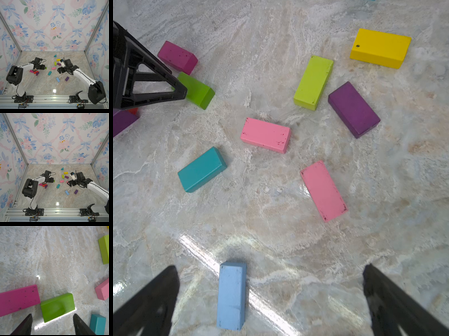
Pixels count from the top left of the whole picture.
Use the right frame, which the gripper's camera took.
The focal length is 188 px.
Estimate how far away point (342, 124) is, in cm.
23.5
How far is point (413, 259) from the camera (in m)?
0.20
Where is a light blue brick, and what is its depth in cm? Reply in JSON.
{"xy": [231, 295], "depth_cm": 21.0}
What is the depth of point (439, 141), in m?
0.21
